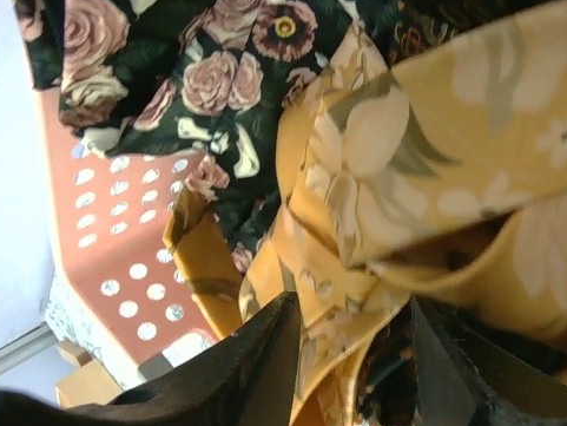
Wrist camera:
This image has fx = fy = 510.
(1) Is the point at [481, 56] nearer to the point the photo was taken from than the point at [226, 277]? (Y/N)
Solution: Y.
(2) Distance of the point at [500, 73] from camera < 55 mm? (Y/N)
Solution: N.
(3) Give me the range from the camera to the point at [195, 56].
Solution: 172 mm.
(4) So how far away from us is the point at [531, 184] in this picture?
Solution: 93 mm.
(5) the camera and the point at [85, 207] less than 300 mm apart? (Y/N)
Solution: Y.
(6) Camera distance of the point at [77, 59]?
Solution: 165 mm.
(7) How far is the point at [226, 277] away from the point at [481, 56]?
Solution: 166 mm.
